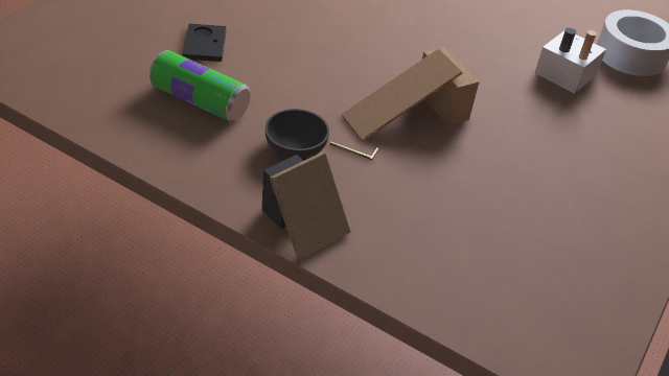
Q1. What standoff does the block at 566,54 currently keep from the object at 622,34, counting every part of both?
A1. about 3.8 cm

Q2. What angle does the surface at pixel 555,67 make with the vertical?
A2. about 0°

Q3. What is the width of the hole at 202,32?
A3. about 2.8 cm

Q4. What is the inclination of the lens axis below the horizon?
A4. about 44°

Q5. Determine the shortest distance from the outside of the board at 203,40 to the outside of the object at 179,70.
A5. about 4.3 cm

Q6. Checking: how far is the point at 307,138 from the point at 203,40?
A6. about 25.5 cm

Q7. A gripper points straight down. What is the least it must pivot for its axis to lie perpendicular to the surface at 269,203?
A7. about 90°

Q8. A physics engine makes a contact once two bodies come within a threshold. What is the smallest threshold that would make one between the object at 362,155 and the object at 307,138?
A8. about 1.3 cm

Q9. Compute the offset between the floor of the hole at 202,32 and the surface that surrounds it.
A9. about 0.4 cm

